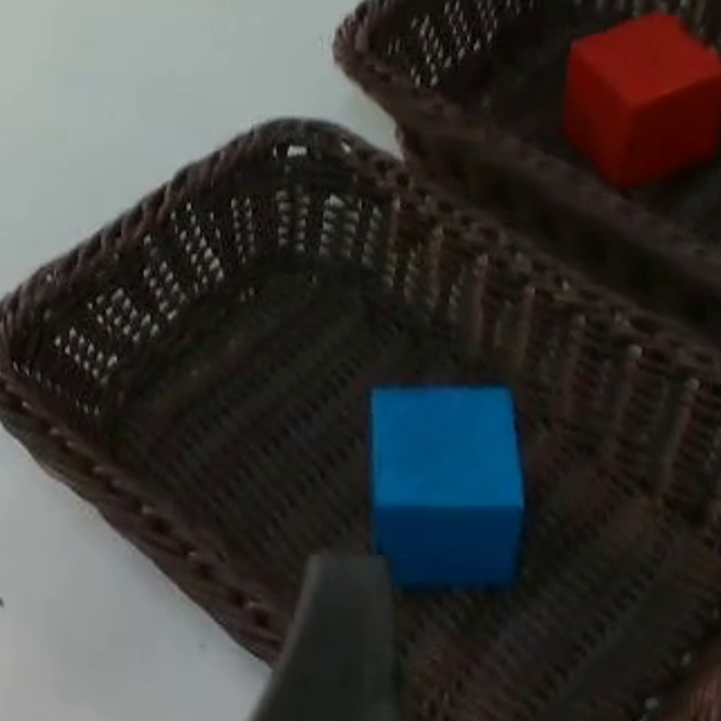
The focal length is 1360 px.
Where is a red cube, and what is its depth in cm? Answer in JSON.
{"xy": [650, 90], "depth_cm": 57.6}
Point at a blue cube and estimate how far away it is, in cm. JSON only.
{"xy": [445, 443], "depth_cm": 46.4}
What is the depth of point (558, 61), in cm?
67.4
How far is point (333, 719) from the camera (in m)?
0.086
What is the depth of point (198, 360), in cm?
55.9
